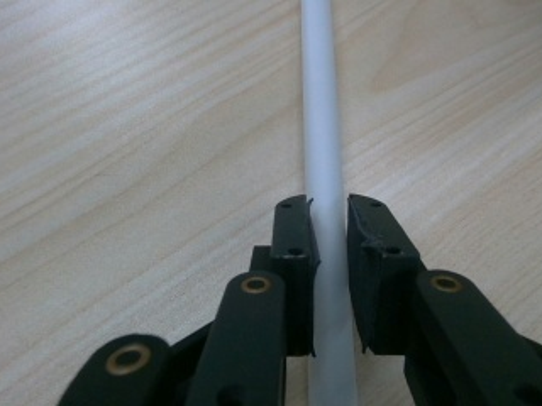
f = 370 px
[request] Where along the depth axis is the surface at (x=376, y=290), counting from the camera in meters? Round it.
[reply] 0.07 meters or so.
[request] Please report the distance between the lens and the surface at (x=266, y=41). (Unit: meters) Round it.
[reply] 0.15 meters, roughly.
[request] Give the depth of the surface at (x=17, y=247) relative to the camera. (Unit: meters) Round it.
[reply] 0.12 meters.
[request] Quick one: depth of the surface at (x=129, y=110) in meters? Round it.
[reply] Looks like 0.14 meters.
